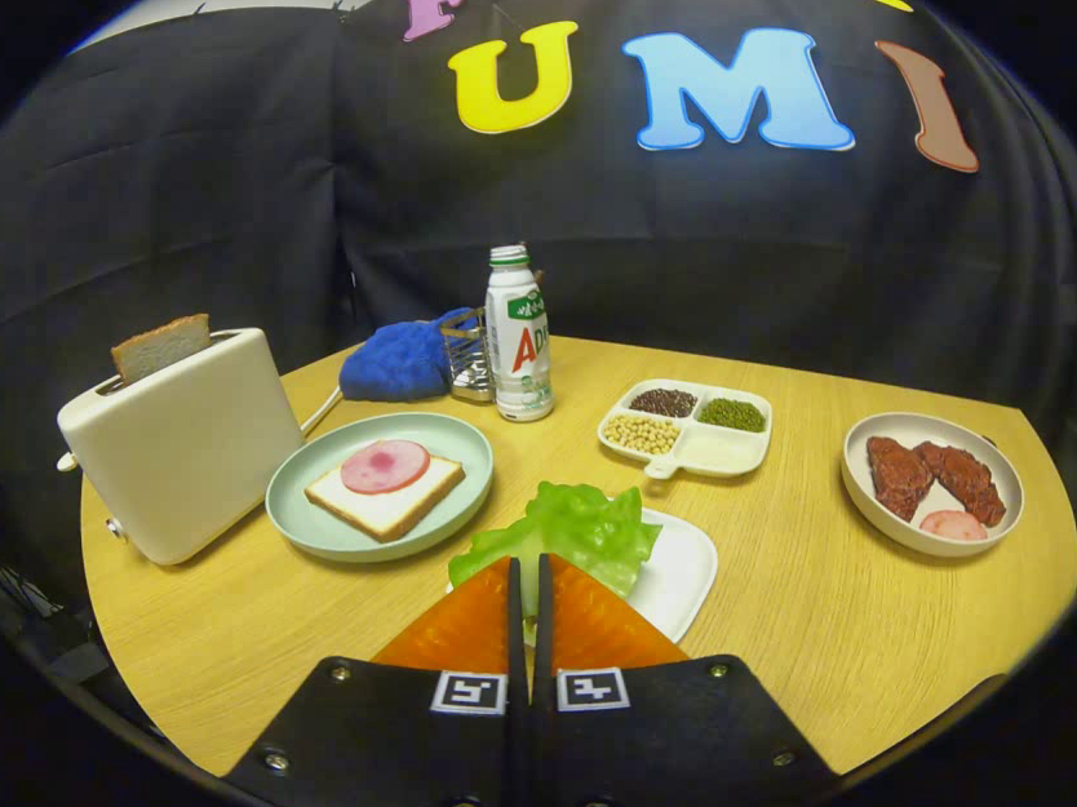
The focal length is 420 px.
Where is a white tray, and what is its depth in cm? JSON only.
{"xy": [678, 577], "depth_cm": 23.7}
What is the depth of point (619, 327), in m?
0.755
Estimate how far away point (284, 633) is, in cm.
20.3
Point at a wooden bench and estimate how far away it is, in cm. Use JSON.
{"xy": [819, 610], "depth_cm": 19.0}
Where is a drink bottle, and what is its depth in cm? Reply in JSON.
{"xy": [517, 335], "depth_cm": 42.4}
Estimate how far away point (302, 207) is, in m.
0.938
